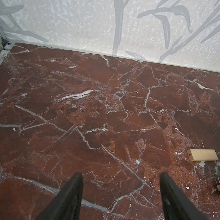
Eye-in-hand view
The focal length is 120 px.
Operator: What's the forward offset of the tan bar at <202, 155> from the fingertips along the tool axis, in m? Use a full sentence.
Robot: Along where the gripper points, the separation between its tips and the tan bar at <202, 155> is 0.167m.
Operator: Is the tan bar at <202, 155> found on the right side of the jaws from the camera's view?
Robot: Yes.
